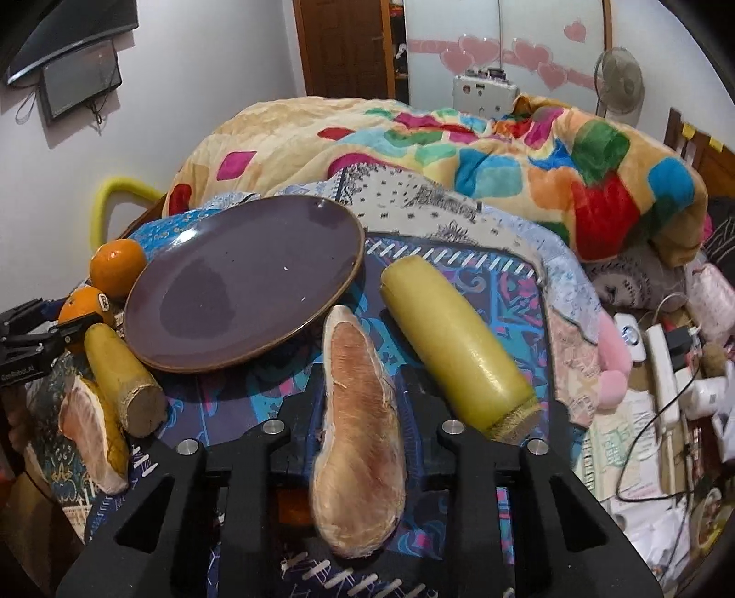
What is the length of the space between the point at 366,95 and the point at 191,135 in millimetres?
1563

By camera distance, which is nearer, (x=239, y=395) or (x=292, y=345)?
(x=239, y=395)

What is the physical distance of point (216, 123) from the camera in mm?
1364

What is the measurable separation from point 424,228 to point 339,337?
140mm

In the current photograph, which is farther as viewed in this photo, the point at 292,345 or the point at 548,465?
the point at 292,345

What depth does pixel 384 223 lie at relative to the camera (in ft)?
0.740

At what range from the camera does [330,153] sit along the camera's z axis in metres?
0.408

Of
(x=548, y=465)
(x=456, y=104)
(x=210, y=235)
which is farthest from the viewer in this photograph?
(x=456, y=104)

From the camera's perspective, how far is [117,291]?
0.192 meters

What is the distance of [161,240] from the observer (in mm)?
278

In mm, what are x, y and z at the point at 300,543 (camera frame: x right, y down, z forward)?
(-25, 99, 86)

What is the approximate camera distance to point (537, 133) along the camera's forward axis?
1.747ft

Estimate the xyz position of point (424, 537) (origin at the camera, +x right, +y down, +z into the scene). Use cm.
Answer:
(2.7, 9.4, 8.5)

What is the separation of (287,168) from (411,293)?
44.1cm

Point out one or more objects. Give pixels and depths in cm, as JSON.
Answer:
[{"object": "peeled pomelo wedge", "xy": [361, 442], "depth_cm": 7.3}, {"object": "long yellow fruit", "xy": [455, 350], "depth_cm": 11.6}, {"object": "plate", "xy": [244, 281], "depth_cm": 19.7}]

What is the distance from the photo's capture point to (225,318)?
172mm

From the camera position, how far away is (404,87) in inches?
58.50

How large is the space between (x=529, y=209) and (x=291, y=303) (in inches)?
14.95
